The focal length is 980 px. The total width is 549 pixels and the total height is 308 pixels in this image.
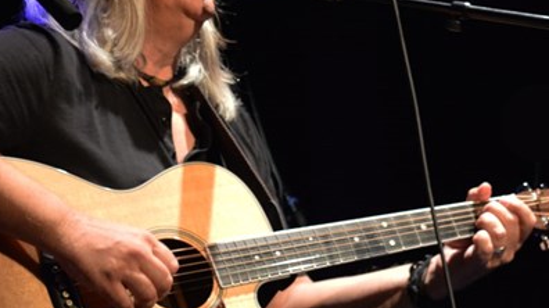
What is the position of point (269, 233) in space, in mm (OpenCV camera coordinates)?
(-14, 221, 2710)

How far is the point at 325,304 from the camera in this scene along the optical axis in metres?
2.99

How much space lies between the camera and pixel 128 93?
2.74m

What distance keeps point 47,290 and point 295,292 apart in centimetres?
99

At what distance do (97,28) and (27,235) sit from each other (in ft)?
2.75

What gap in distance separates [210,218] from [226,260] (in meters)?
0.12

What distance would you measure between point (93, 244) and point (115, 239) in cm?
6

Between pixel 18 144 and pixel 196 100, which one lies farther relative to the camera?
pixel 196 100

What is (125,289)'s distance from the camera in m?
2.29

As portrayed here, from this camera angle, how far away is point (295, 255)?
2.72 metres

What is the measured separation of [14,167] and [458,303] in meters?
2.45

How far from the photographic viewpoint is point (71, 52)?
8.78ft

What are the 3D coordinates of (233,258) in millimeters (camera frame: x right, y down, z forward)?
(-108, 277, 2587)

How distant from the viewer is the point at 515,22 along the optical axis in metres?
2.35

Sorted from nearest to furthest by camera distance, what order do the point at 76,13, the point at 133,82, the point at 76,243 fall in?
1. the point at 76,13
2. the point at 76,243
3. the point at 133,82

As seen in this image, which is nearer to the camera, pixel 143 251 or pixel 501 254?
pixel 143 251

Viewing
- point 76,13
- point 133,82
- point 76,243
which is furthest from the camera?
point 133,82

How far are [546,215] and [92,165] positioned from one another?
1365 mm

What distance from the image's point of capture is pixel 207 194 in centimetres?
262

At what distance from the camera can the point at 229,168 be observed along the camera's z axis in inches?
116

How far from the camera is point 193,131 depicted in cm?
293

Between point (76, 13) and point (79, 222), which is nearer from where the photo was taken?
point (76, 13)

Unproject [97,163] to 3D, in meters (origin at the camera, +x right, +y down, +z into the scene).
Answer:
(-0.46, 0.02, 2.53)
